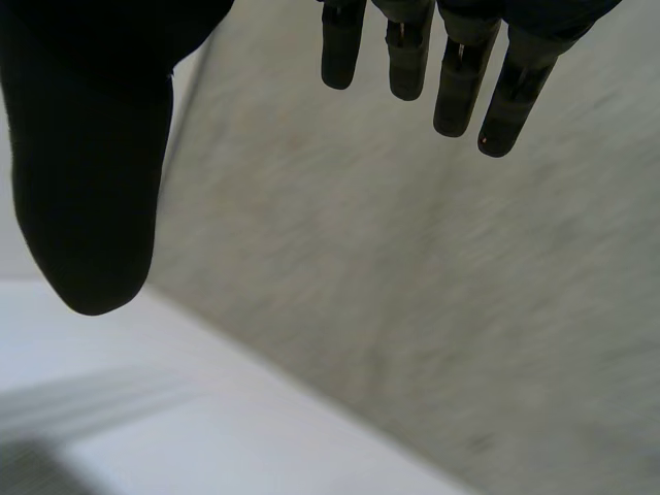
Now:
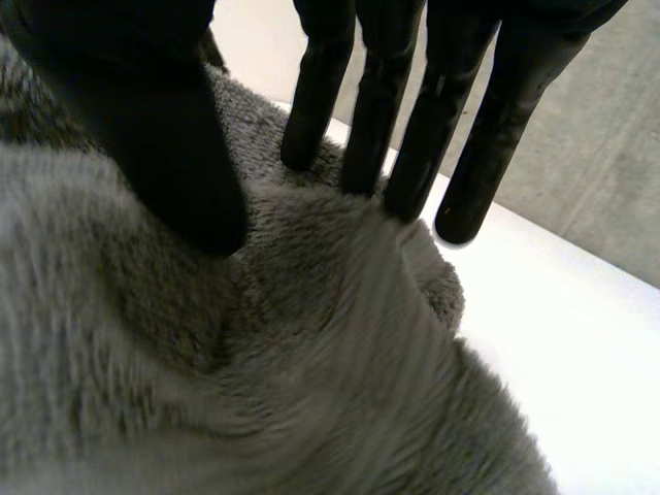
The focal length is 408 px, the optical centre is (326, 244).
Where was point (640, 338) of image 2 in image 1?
out of view
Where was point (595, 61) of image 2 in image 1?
[365, 268]
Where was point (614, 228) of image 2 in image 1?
[392, 393]
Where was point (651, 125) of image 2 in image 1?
[403, 318]
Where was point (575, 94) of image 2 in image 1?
[356, 289]
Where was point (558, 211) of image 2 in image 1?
[355, 379]
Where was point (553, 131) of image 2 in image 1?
[344, 316]
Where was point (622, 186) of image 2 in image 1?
[393, 361]
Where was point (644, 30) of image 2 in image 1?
[390, 252]
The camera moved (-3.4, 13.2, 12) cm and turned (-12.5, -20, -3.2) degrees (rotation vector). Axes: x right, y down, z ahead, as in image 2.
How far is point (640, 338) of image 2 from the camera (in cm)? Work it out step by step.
In image 1: out of view, so can't triangulate
Depth ≈ 34.0 cm
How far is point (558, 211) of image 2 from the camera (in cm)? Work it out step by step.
In image 1: (355, 379)
Lens distortion: small
With the camera's turn undone = (355, 379) rotated by (12.5, 20, 3.2) degrees = (498, 298)
Shift in y = 298 - 211 = 87 px
Pixels from centre = 298 - 244 = 54 px
Depth = (focal length · move down - pixels from centre · move ahead) / shift = (408 · 13.2 - 54 · 12) / 87 = (5385.6 - 648) / 87 = 4737.6 / 87 = 54.5 cm
